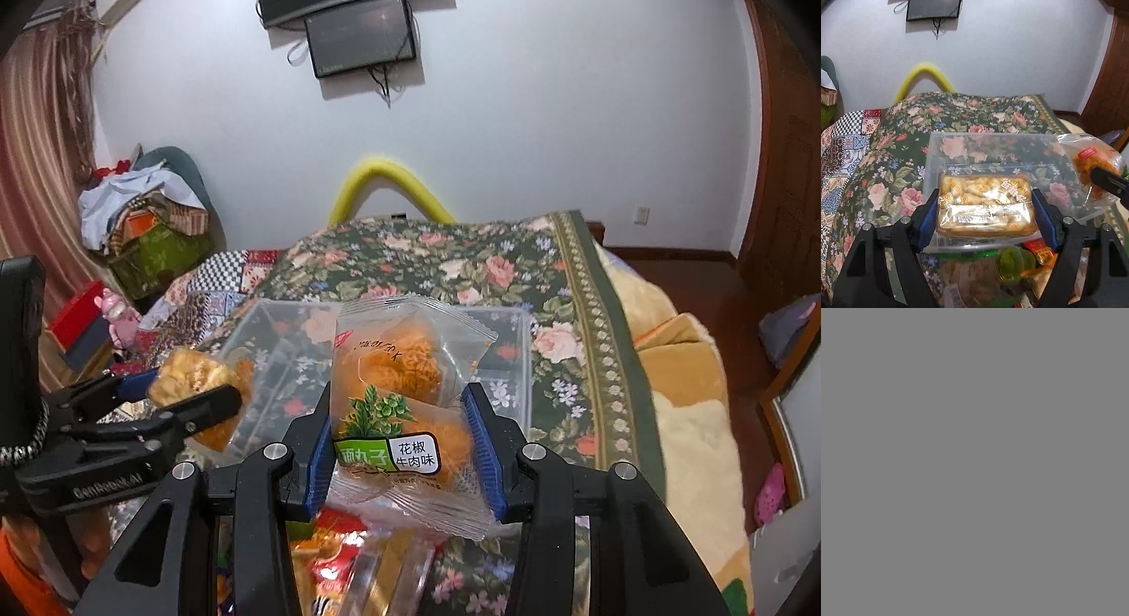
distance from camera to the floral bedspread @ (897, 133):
333 millimeters.
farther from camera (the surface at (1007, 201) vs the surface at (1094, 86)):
The surface at (1094, 86).
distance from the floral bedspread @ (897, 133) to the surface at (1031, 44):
1384 millimeters.
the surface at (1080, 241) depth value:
47 millimeters.
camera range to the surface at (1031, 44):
1009 millimeters.
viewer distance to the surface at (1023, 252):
138 millimeters.
